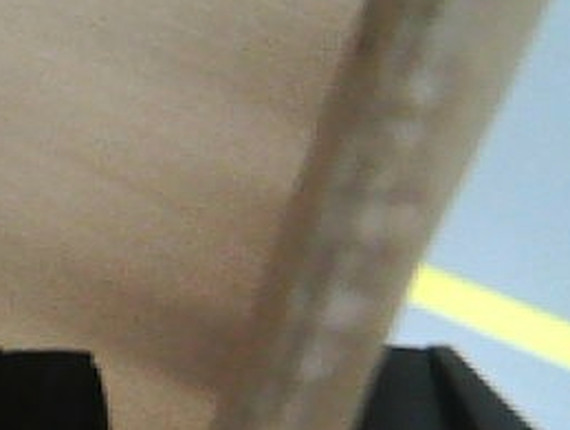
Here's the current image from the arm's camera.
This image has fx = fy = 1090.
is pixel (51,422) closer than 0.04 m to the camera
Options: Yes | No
No

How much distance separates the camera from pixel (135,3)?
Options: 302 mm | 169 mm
302 mm

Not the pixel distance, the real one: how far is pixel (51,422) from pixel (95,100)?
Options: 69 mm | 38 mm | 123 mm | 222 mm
222 mm

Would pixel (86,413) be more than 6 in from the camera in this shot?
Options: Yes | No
No

